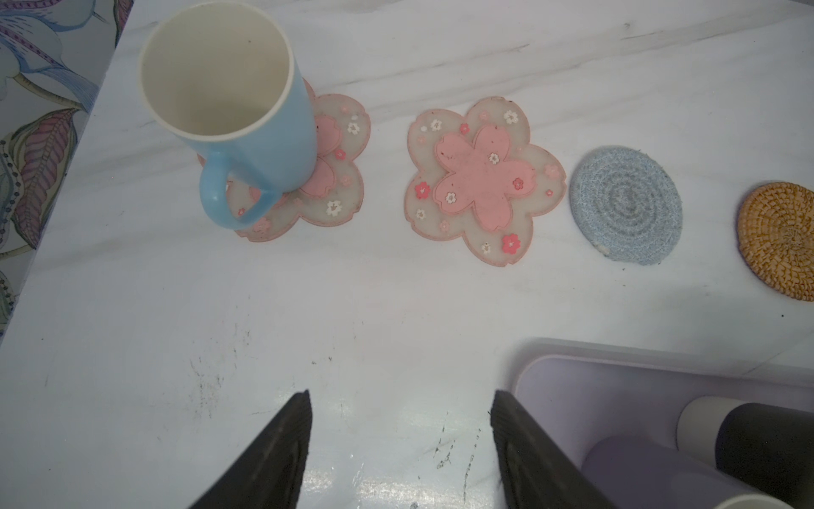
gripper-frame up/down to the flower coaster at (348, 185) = Up: 0.019 meters
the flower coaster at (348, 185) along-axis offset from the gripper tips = 0.191 meters
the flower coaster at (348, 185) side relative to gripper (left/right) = Left
